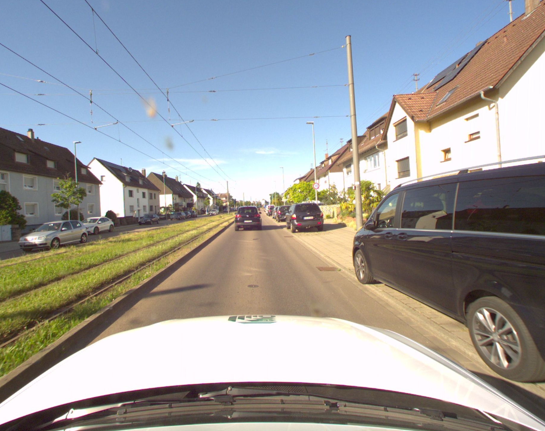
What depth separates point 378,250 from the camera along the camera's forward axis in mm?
5005

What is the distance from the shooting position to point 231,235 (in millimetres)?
16555

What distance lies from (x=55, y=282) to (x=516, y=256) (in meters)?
8.05

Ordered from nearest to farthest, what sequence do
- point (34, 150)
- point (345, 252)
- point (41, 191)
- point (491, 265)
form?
point (491, 265) → point (345, 252) → point (41, 191) → point (34, 150)

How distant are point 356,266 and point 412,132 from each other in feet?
55.1

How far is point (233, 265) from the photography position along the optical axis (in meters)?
7.82

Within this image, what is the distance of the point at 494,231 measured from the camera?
278 cm

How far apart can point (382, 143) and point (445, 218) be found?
77.2 feet

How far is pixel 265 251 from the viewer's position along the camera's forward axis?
10.3m

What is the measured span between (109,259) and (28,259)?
3.88 metres

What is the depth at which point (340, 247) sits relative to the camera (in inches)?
418

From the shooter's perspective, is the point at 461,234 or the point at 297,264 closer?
the point at 461,234

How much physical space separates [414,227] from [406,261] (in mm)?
520

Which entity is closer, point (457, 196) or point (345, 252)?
point (457, 196)

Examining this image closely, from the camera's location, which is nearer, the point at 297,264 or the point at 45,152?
the point at 297,264

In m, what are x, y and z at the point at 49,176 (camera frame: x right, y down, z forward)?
(-24.89, -4.32, 30.24)

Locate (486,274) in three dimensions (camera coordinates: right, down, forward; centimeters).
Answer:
(194, 52, 285)

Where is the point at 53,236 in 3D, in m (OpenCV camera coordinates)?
(-11.08, 1.03, 13.84)

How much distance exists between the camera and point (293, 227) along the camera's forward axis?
1651cm

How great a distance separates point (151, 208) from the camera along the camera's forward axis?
206 ft

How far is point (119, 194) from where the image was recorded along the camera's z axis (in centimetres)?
4861

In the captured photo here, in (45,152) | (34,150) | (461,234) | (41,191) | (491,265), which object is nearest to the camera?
(491,265)

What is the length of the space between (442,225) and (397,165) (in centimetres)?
2071
